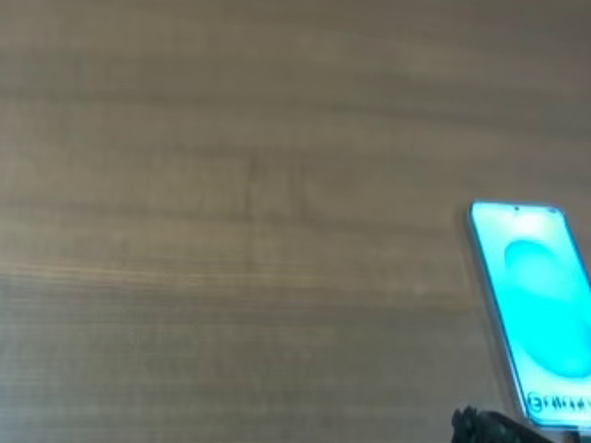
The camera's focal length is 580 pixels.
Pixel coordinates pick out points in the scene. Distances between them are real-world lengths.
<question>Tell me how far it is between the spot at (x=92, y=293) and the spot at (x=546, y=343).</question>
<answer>Approx. 26.7 centimeters.</answer>
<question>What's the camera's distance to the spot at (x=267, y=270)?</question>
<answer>Approx. 34.5 centimeters.</answer>
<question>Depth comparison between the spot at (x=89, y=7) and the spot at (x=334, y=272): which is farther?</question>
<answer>The spot at (x=89, y=7).</answer>
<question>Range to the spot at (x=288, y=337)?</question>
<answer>Approx. 32.5 centimeters.</answer>
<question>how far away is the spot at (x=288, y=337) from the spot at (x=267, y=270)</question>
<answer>Approx. 4.3 centimeters.</answer>
